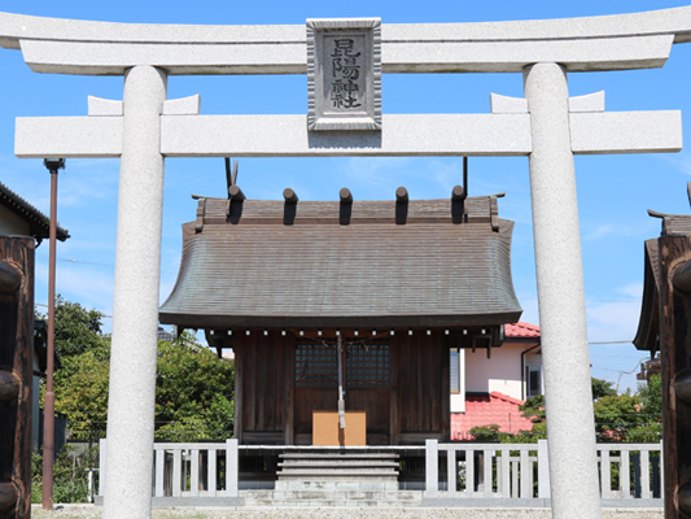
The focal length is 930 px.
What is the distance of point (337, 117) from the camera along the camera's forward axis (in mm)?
7724

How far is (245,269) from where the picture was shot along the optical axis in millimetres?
14964

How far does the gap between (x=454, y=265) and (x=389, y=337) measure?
155cm

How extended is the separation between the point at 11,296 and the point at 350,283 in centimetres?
1132

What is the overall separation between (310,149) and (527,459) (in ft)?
20.8

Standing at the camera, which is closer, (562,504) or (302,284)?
(562,504)

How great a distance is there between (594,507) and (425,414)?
7.27 metres

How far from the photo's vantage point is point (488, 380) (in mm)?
27134

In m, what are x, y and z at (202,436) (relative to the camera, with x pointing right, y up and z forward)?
(-2.93, -3.64, 19.10)

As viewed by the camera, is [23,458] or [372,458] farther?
[372,458]

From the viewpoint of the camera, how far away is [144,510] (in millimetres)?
7520

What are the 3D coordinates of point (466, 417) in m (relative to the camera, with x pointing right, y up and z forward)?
(3.15, -4.13, 24.70)

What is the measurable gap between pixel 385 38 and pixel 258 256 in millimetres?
7893

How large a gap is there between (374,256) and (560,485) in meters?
8.11

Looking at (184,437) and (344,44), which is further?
(184,437)

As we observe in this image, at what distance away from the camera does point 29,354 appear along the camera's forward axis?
333 cm

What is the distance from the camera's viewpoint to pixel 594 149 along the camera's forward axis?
783cm

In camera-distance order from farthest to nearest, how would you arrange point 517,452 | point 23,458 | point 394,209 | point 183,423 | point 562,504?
point 183,423 → point 394,209 → point 517,452 → point 562,504 → point 23,458

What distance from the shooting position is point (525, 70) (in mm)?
8044

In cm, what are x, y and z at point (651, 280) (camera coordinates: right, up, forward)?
(508, -36, 1581)

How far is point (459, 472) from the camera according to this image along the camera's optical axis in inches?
604

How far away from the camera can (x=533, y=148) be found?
7.84 m

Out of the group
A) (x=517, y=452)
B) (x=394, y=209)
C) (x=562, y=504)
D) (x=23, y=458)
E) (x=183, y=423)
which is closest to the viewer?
(x=23, y=458)
